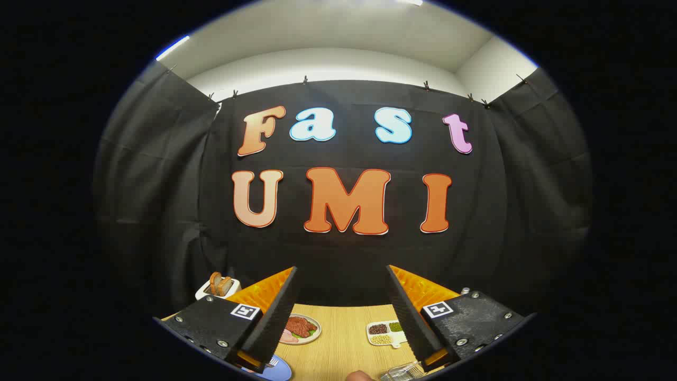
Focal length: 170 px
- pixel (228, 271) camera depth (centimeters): 77
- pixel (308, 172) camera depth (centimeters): 73
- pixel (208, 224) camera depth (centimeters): 75
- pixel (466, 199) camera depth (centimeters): 67
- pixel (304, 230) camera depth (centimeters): 73
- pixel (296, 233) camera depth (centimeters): 73
